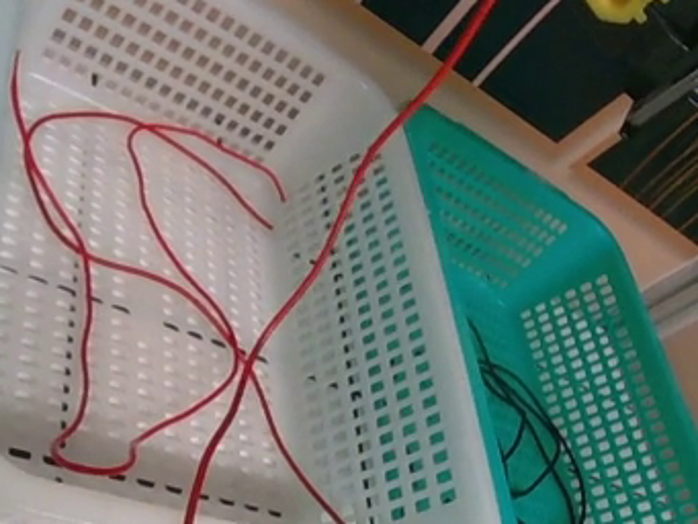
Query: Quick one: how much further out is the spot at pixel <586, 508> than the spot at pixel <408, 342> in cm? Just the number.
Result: 16.6
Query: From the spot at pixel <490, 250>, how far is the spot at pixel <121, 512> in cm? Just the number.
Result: 50.9
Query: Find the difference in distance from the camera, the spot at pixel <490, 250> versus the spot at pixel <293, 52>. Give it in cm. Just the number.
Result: 18.5
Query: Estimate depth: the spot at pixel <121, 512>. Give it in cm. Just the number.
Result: 24.0
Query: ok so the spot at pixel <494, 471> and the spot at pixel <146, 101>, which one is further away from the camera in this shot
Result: spot at pixel <146, 101>
